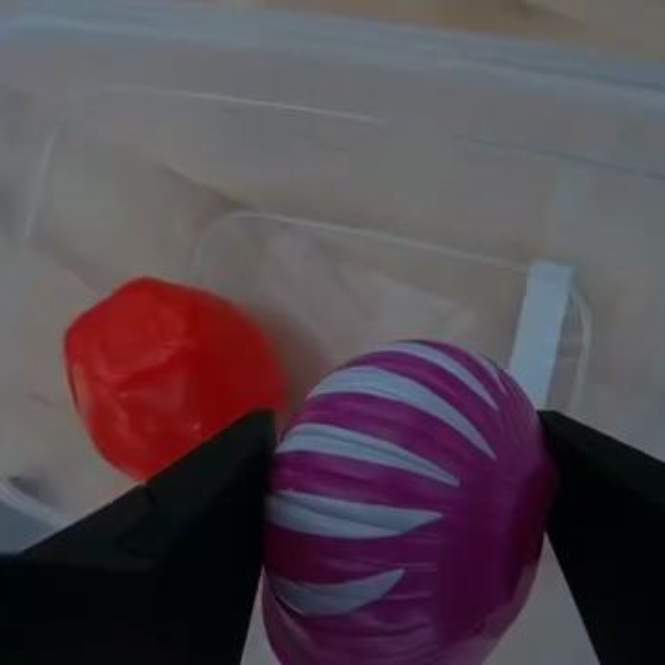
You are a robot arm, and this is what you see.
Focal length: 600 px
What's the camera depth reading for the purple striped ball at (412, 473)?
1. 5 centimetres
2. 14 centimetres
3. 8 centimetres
3
